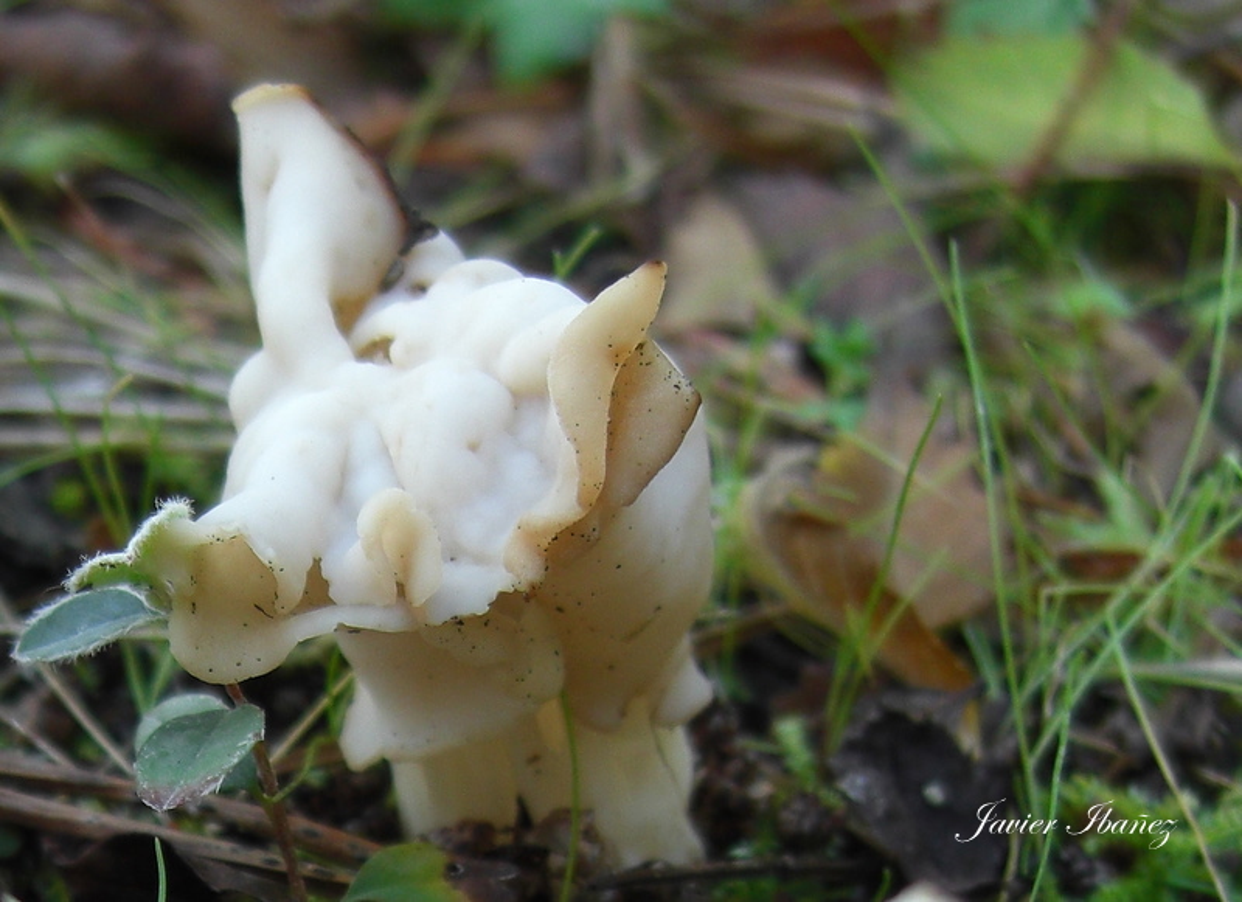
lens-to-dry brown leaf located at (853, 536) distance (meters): 0.232
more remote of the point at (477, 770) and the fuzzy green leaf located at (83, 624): point at (477, 770)
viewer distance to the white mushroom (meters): 0.162
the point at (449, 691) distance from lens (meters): 0.173
